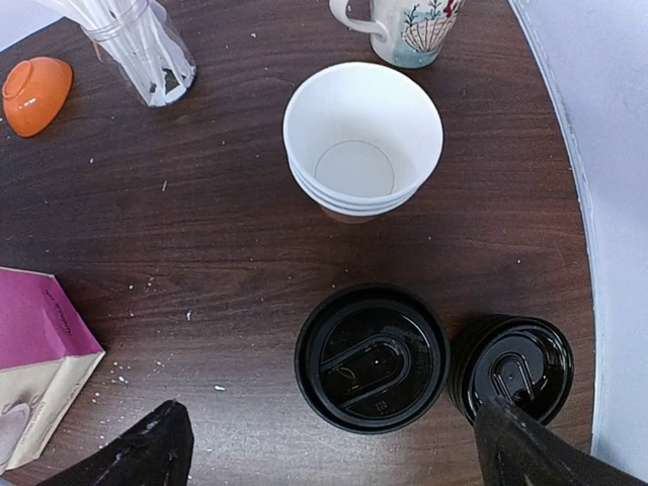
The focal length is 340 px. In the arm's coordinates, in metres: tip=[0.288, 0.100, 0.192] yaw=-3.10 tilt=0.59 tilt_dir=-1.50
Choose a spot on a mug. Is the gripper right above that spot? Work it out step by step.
Mug: at (408, 29)
Where the gripper would land: (336, 372)
Gap right in the image ≈ 0.069 m
Gap up in the image ≈ 0.262 m
Image right, in the arm's axes = (cos(yaw), sin(yaw)) = (cos(-3.10), sin(-3.10)) = (-0.999, -0.042)
Image up, in the arm's axes = (-sin(yaw), cos(yaw)) = (0.042, -0.999)
Move = gap right × image right + gap up × image up = 0.069 × (-0.999, -0.042) + 0.262 × (0.042, -0.999) = (-0.058, -0.265) m
Goal = tip + move = (0.288, 0.100) + (-0.058, -0.265) = (0.230, -0.165) m
Length of the move = √((-0.058)² + (-0.265)²) = 0.271 m
Lined up (within 0.02 m)? 0.271 ≥ 0.02, so no
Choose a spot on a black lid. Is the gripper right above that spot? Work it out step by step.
Black lid: at (372, 353)
Where the gripper would land: (336, 372)
Gap right in the image ≈ 0.019 m
Gap up in the image ≈ 0.010 m
Image right, in the arm's axes = (cos(yaw), sin(yaw)) = (cos(-3.10), sin(-3.10)) = (-0.999, -0.042)
Image up, in the arm's axes = (-sin(yaw), cos(yaw)) = (0.042, -0.999)
Move = gap right × image right + gap up × image up = 0.019 × (-0.999, -0.042) + 0.010 × (0.042, -0.999) = (-0.019, -0.011) m
Goal = tip + move = (0.288, 0.100) + (-0.019, -0.011) = (0.269, 0.089) m
Length of the move = √((-0.019)² + (-0.011)²) = 0.022 m
Lined up (within 0.02 m)? 0.022 ≥ 0.02, so no
